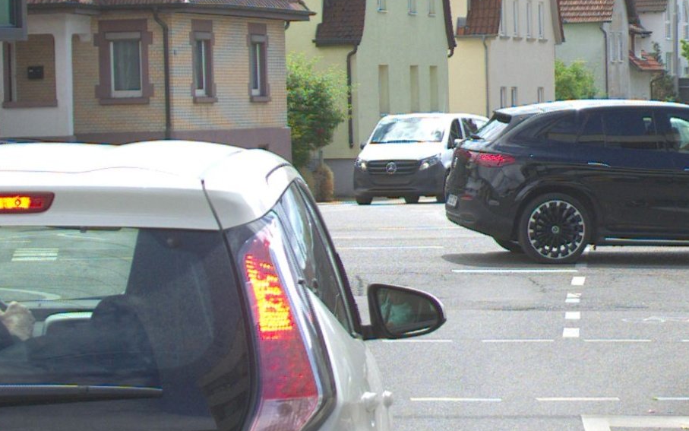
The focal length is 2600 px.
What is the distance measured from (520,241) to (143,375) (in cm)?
2188

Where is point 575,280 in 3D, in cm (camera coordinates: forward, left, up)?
(2509, -223, -63)

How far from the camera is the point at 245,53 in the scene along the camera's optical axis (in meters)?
65.1

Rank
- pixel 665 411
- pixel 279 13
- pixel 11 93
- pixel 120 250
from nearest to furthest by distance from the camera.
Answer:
pixel 120 250 → pixel 665 411 → pixel 11 93 → pixel 279 13

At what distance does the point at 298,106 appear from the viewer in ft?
226

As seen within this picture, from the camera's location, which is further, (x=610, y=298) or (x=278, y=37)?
(x=278, y=37)

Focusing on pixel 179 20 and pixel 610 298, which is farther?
pixel 179 20

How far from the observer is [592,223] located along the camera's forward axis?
88.4ft

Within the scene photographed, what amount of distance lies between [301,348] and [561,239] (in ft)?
71.0

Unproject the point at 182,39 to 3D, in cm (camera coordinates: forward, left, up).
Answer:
(6232, 387, 418)

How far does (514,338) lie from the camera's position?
1850 centimetres

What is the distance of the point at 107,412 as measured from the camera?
4880 millimetres

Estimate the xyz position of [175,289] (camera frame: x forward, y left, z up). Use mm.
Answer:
(5059, 325, -141)

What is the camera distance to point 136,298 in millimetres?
5029

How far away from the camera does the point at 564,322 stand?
65.4ft

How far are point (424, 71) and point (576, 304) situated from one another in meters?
57.0

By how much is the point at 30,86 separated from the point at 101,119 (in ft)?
6.48

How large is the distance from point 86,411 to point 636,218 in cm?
2221

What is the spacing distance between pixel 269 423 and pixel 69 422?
1.22ft

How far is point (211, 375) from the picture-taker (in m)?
4.99

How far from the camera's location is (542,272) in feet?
84.6

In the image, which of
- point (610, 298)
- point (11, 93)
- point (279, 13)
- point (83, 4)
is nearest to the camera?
point (610, 298)

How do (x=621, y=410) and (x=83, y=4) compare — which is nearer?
(x=621, y=410)
